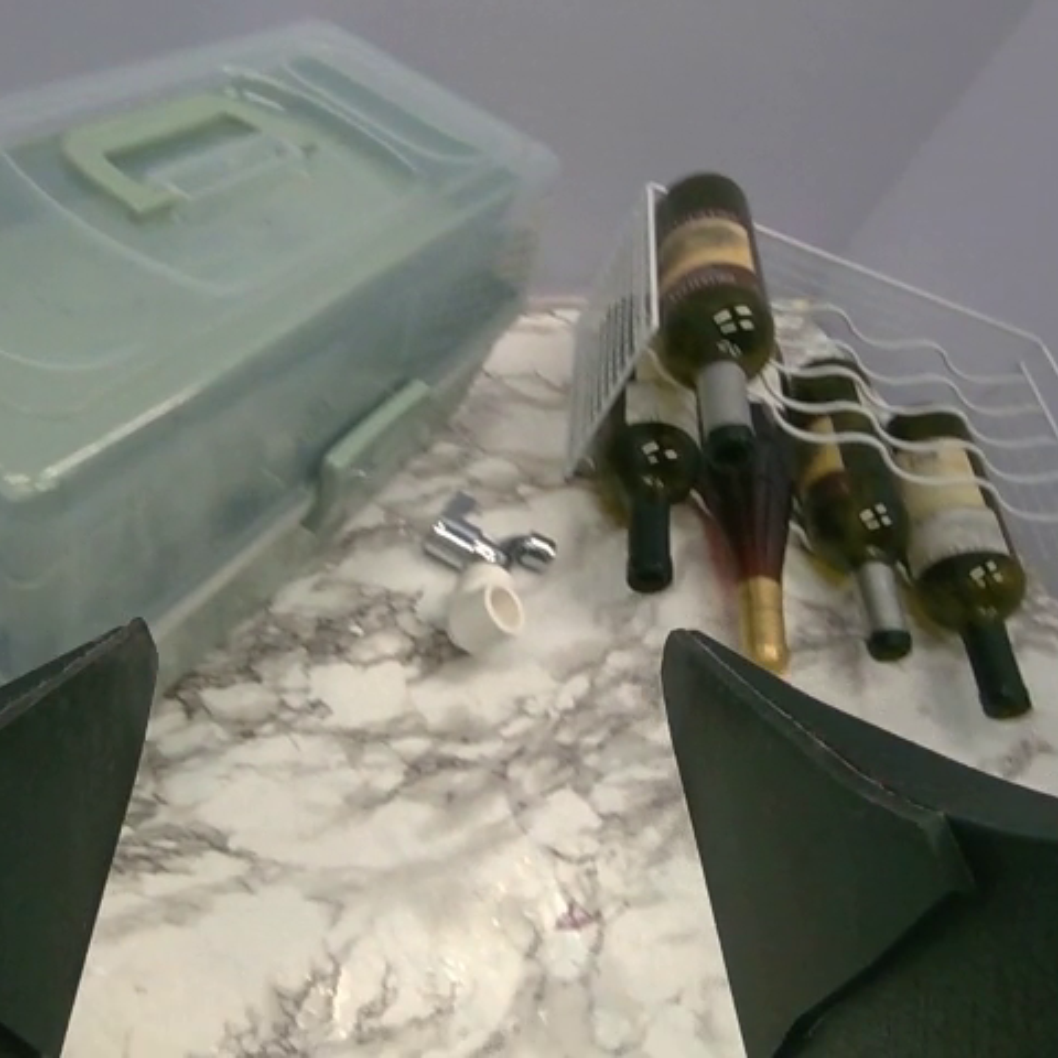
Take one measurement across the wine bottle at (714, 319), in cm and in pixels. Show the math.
Real span: about 6.9 cm
Endpoints: (661, 320), (772, 318)
Span in the image = sqrt((772 - 661)^2 + (320 - 318)^2) = 111 px
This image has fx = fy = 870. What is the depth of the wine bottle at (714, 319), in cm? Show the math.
Depth = focal length * real span / span in the image = 870 * 6.9 / 111 = 54.1 cm
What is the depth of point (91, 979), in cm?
36.2
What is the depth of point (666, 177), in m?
0.770
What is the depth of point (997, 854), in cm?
6.0
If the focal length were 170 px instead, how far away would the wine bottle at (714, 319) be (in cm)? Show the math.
Depth = focal length * real span / span in the image = 170 * 6.9 / 111 = 10.6 cm
